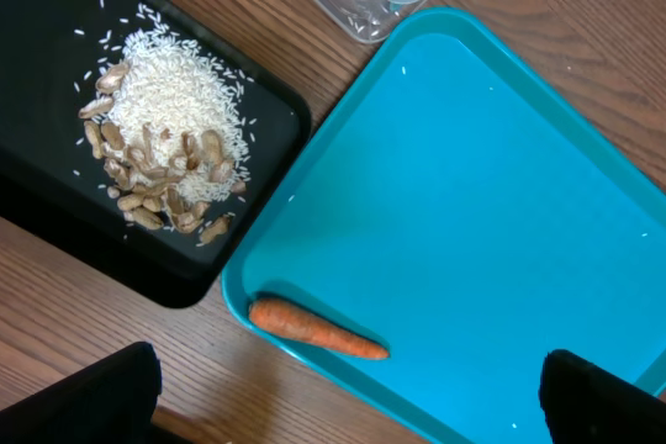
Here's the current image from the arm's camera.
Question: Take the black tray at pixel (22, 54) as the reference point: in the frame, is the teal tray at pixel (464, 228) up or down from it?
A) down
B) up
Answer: A

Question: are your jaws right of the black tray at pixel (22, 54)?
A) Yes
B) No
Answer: A

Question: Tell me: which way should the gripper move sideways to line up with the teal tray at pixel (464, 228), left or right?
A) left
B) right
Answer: B

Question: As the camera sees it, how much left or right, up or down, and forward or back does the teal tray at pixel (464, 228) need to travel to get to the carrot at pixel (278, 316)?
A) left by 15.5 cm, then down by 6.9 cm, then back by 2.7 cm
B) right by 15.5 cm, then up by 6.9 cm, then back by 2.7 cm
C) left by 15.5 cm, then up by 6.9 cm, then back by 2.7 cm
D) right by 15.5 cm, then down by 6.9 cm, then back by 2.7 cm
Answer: A

